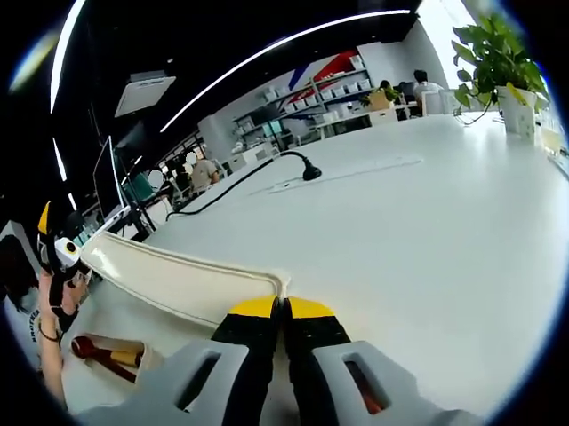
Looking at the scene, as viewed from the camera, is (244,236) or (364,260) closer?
(364,260)

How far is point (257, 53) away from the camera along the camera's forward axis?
271.1 cm

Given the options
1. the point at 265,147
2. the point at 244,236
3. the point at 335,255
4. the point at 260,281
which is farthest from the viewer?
the point at 265,147

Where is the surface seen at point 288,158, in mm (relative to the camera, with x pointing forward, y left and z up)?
(681, -24, 202)

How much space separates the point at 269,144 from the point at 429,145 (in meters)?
4.098

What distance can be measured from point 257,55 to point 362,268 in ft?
13.748

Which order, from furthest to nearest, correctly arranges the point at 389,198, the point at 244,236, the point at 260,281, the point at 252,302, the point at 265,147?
the point at 265,147 > the point at 244,236 > the point at 389,198 > the point at 260,281 > the point at 252,302

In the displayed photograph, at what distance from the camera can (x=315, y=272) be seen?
14.2cm

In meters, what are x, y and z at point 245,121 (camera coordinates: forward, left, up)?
(5.140, 1.103, 2.774)

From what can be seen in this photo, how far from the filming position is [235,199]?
0.446 m

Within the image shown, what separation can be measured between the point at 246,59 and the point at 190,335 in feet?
14.056

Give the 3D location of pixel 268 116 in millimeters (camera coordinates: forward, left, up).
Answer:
(3553, 295, 2005)

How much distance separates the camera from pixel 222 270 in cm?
12.2

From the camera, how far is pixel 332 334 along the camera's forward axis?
6.5 centimetres

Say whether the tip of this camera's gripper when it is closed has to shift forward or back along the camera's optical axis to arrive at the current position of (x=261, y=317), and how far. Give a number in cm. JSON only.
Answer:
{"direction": "back", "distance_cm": 4.8}

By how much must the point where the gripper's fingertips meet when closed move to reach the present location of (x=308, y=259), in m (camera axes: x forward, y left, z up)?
(0.031, -0.011, 0.014)

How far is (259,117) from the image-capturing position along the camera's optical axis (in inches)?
141.60

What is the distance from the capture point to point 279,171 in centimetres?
52.3

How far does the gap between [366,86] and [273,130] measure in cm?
263.4

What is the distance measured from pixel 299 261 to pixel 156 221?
1886 mm

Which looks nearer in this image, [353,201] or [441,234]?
[441,234]

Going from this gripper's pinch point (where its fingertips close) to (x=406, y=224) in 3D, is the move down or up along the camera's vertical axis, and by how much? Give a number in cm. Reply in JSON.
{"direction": "up", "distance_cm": 4.5}

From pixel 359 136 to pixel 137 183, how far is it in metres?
1.885

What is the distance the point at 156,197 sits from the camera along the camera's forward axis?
5.116 feet

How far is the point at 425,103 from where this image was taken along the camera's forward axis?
55.42 inches

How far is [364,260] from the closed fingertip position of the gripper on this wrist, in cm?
5.5

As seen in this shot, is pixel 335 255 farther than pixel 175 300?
Yes
